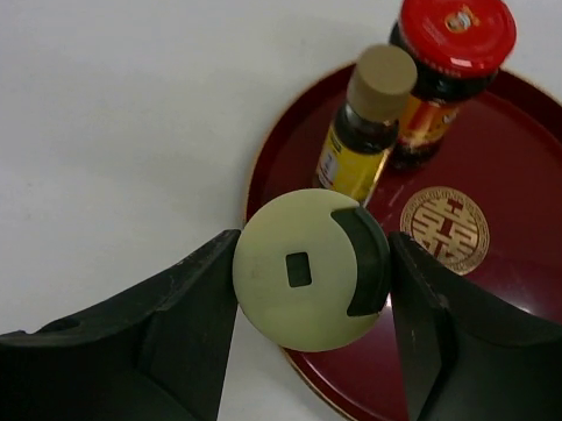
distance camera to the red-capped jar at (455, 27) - 242 mm
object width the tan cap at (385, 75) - 26 mm
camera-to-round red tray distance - 361 mm
